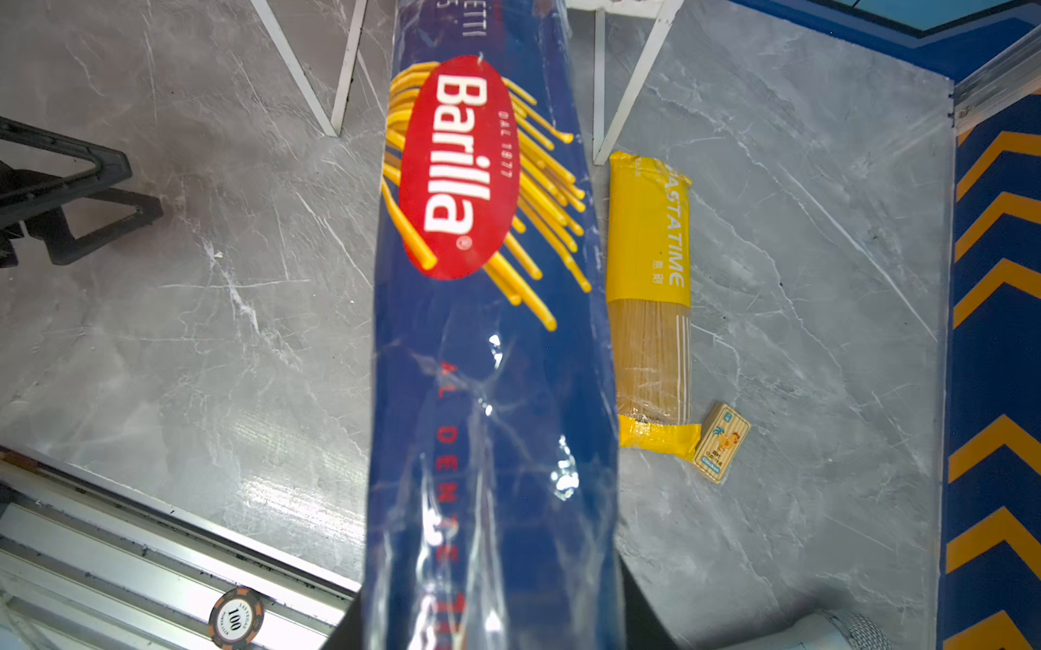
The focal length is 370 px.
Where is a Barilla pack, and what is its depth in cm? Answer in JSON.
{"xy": [482, 59], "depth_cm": 10.0}
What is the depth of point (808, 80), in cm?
44.2
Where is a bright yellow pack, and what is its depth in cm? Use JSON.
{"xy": [648, 226], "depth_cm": 35.1}
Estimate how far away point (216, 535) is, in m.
0.304
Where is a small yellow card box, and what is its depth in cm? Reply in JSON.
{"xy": [724, 431], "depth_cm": 32.7}
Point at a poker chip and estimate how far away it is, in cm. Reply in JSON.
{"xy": [236, 617], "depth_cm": 28.9}
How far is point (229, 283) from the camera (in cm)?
34.8
